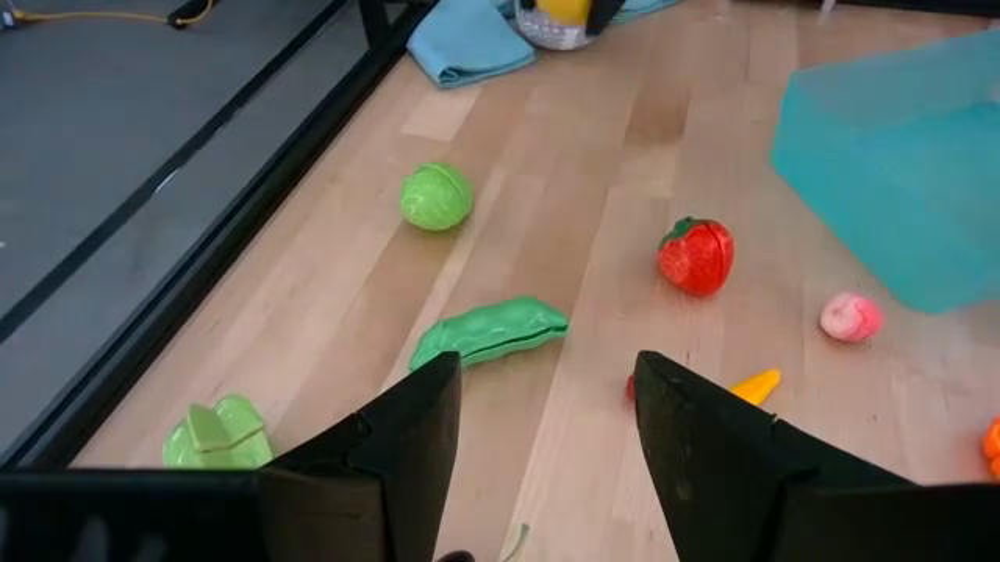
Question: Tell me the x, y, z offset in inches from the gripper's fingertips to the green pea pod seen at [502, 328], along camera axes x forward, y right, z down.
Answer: (7.1, -0.5, 0.2)

